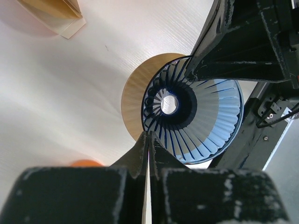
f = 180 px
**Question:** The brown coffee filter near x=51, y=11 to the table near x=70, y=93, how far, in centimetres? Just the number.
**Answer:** 12.4

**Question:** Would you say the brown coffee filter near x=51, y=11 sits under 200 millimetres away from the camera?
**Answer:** No

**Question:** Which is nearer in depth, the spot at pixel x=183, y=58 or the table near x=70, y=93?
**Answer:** spot at pixel x=183, y=58

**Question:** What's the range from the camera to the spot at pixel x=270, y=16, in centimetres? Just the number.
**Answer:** 8.4

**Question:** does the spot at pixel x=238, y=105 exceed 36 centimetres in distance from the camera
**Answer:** No

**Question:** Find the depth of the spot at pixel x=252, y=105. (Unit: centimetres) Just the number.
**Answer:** 42.1

